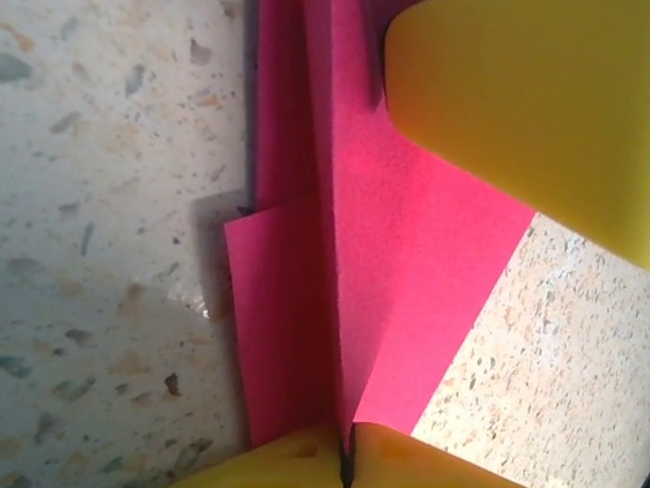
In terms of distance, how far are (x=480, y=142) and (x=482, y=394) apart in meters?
0.095

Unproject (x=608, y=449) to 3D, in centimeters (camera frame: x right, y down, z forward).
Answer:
(13.7, 9.9, 24.5)

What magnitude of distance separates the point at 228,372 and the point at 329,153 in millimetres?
35

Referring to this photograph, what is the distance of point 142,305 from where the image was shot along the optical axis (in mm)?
66

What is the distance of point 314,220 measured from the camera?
0.262 feet

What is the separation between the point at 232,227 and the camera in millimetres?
71

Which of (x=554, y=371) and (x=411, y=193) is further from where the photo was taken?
(x=554, y=371)

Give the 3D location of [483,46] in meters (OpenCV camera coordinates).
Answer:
(0.017, -0.022, 0.057)

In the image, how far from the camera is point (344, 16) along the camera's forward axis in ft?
0.239

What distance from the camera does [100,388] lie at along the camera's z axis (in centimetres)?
6.4

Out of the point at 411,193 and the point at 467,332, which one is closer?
the point at 411,193

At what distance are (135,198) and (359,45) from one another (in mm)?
38

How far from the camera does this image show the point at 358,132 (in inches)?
3.13

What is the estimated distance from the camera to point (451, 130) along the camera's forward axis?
6.4cm

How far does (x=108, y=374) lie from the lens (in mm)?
64

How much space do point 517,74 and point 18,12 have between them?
50mm

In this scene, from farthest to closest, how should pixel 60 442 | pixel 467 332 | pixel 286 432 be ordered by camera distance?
pixel 467 332 > pixel 286 432 > pixel 60 442

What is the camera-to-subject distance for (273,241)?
0.247 ft

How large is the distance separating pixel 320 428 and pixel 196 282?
0.033 m

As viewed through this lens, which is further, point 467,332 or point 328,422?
point 467,332

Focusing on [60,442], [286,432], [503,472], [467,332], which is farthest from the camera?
[503,472]

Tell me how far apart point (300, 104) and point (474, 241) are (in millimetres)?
58

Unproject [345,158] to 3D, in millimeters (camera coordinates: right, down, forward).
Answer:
(3, -13, 79)
